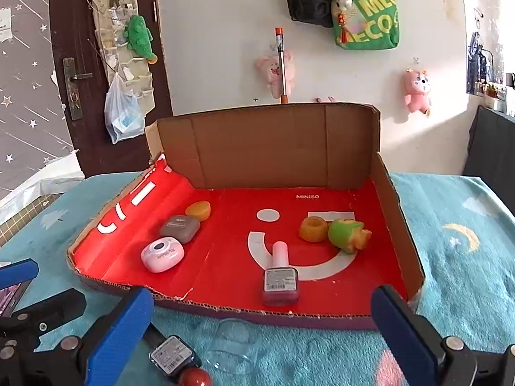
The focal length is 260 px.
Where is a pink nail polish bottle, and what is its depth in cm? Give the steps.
Location: (280, 288)
Endpoints: (264, 273), (297, 273)
Size in pixels = 297 - 264 = 33 px
Actual size ≈ 3.2 cm
Distance = focal length · actual size / size in pixels = 260 · 3.2 / 33 = 25.2 cm
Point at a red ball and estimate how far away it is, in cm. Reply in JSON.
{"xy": [194, 380], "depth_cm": 16.7}
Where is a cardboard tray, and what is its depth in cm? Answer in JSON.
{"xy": [297, 160], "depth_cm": 40.4}
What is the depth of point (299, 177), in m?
0.42
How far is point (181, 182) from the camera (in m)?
0.45
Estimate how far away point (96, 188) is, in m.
0.56
